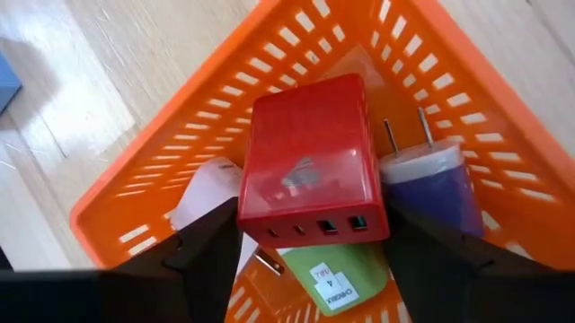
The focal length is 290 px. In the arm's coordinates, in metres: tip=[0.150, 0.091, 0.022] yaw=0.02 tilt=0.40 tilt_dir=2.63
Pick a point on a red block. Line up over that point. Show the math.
Red block: at (310, 192)
Going straight down, the gripper lands at: (314, 209)
Gap right in the image ≈ 0.005 m
Gap up in the image ≈ 0.014 m
Image right, in the arm's axes = (cos(yaw), sin(yaw)) = (cos(0.02), sin(0.02)) = (1.000, 0.020)
Image up, in the arm's axes = (-sin(yaw), cos(yaw)) = (-0.020, 1.000)
Move = gap right × image right + gap up × image up = 0.005 × (1.000, 0.020) + 0.014 × (-0.020, 1.000) = (0.005, 0.014) m
Target = tip + move = (0.150, 0.091) + (0.005, 0.014) = (0.155, 0.105) m
Length of the move = √(0.005² + 0.014²) = 0.015 m
Lined up already (within 0.02 m)? 0.015 < 0.02, so yes
